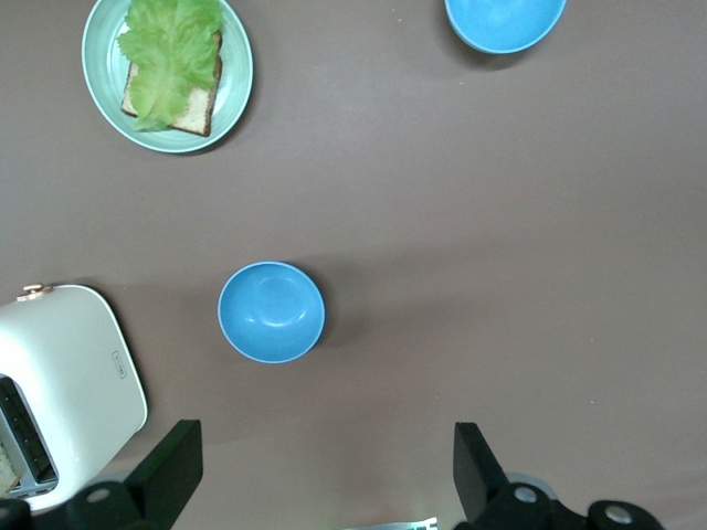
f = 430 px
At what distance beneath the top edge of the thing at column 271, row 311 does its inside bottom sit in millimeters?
About 36 millimeters
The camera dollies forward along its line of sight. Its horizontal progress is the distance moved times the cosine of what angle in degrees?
About 78°
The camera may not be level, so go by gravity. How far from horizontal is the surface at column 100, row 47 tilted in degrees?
About 21°
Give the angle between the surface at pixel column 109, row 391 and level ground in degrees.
About 89°
